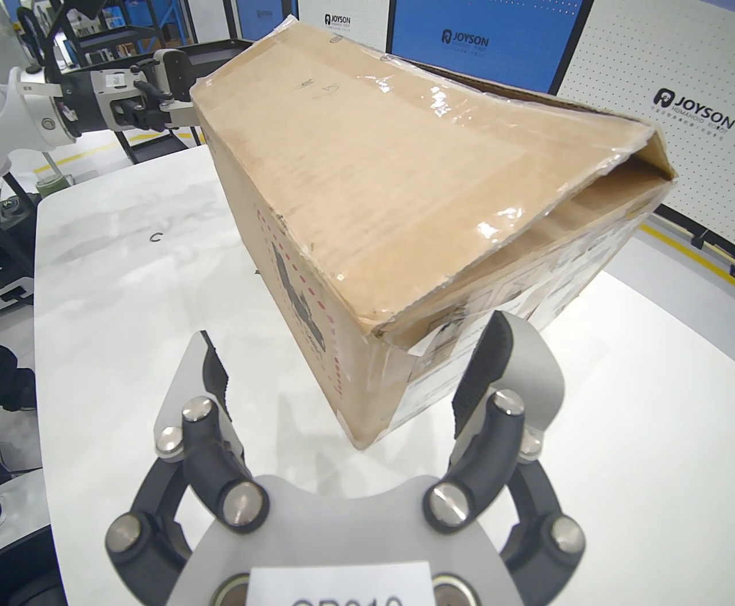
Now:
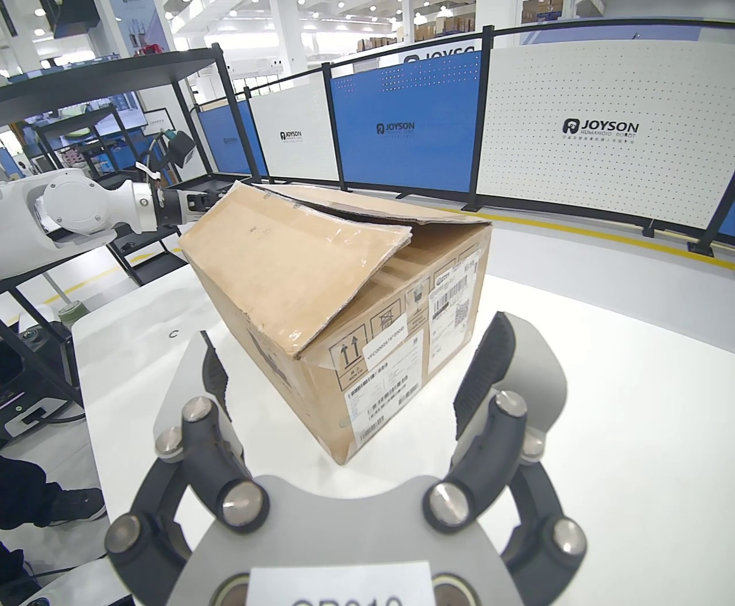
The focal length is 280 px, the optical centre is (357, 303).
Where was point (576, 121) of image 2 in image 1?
[671, 94]
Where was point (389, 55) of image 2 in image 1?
out of view
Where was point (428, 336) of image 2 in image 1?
[527, 321]
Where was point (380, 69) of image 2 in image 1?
out of view
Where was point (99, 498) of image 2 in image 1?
hidden
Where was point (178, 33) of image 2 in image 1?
out of view
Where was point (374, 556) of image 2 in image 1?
on the gripper
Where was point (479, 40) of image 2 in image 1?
out of view
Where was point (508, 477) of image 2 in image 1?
on the gripper
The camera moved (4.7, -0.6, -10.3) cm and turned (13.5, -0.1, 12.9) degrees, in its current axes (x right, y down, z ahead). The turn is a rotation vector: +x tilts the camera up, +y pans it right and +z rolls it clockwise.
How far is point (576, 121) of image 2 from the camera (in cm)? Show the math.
In image 1: (671, 94)
Lens distortion: too large to triangulate
Depth ≈ 164.7 cm
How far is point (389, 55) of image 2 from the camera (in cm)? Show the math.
In image 1: out of view, so can't triangulate
Depth ≈ 216.7 cm
